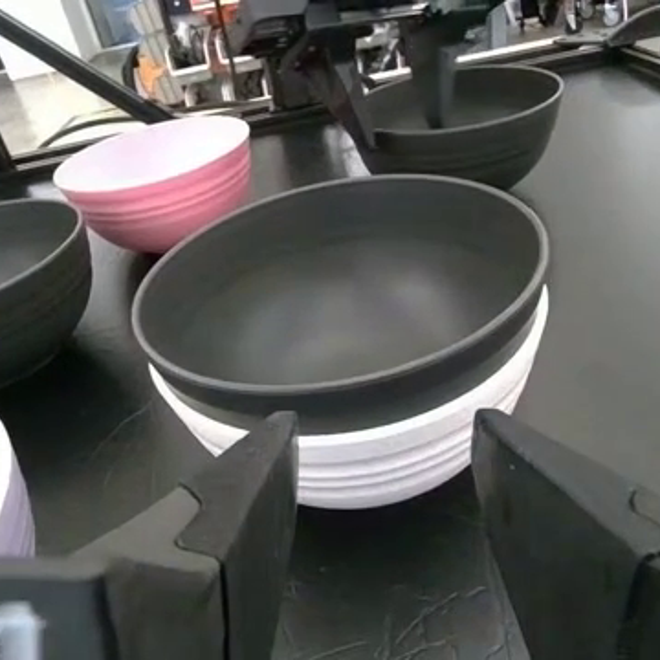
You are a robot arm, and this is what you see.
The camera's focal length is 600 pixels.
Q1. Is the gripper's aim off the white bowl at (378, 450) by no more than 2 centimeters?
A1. No.

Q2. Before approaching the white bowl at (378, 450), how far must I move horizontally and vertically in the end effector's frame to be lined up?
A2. The gripper should go 0.5 centimeters to the right and 4.2 centimeters down.

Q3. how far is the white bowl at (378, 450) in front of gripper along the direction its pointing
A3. That'd be 6.2 centimeters.

